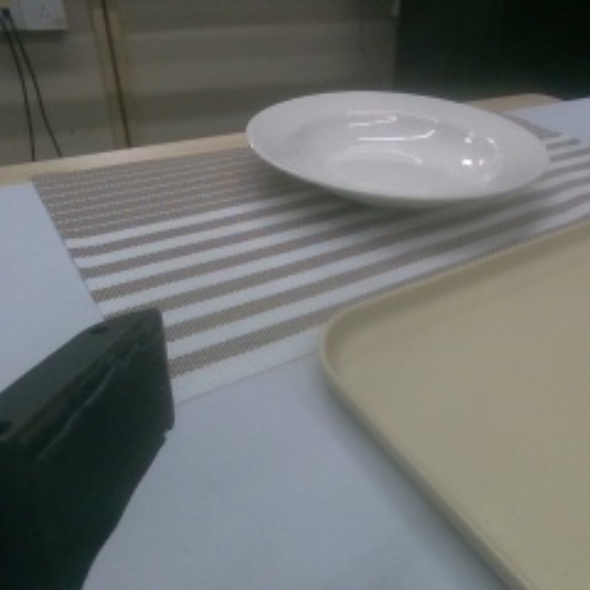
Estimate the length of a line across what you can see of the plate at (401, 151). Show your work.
Physical size ≈ 20.1 cm
Opposite edges: (248, 139), (547, 160)
Size in pixels = √((547 − 248)² + (160 − 139)²) = 300 px
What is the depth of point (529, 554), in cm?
16.0
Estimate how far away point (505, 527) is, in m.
0.168
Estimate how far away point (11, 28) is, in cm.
112.4
